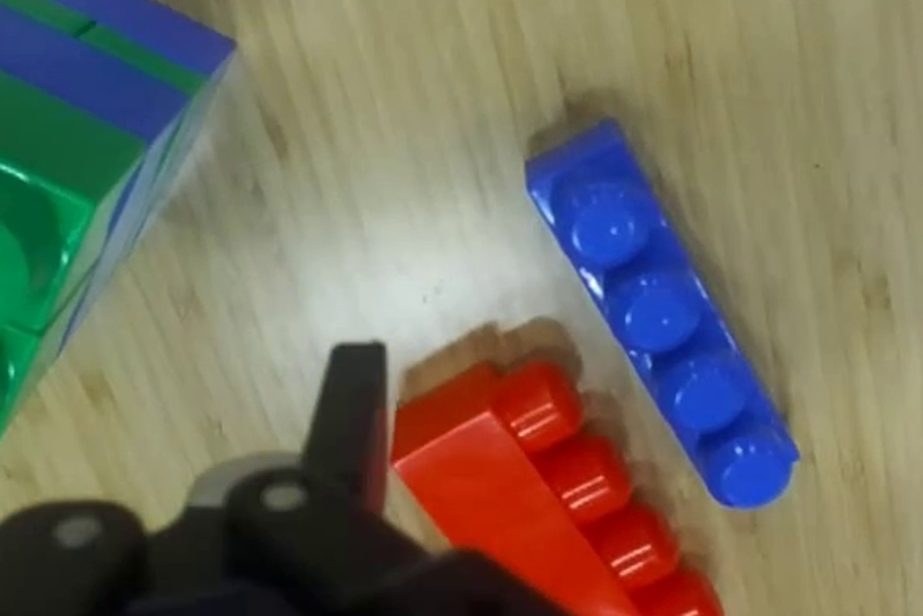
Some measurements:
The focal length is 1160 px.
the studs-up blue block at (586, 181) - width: 2.8 centimetres
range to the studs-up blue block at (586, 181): 32.3 centimetres
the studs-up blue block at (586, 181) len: 12.8 centimetres
